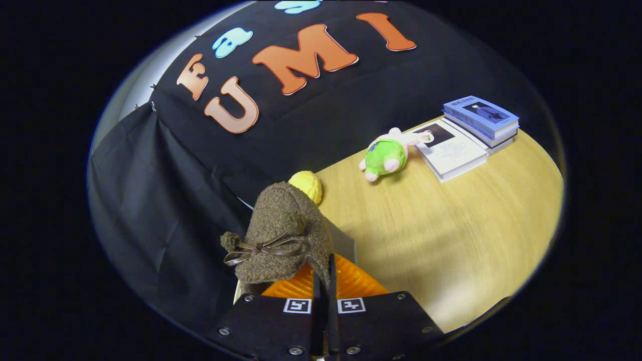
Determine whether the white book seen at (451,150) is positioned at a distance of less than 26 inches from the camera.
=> yes
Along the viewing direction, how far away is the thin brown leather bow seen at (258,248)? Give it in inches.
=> approx. 4.4 inches
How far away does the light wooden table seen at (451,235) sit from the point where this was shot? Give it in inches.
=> approx. 10.0 inches
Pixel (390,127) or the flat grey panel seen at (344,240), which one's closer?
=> the flat grey panel seen at (344,240)
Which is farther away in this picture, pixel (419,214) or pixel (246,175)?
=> pixel (246,175)
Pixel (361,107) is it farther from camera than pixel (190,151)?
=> no
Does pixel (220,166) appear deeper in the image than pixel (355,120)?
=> yes
